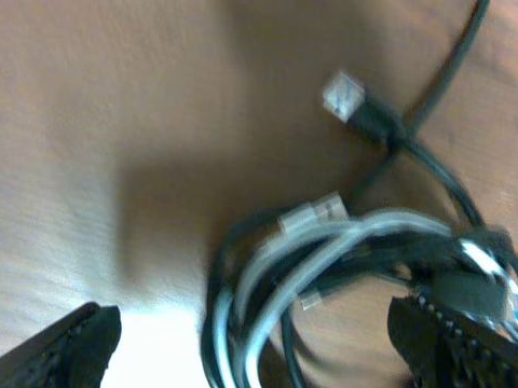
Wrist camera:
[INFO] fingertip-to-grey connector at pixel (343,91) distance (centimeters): 10
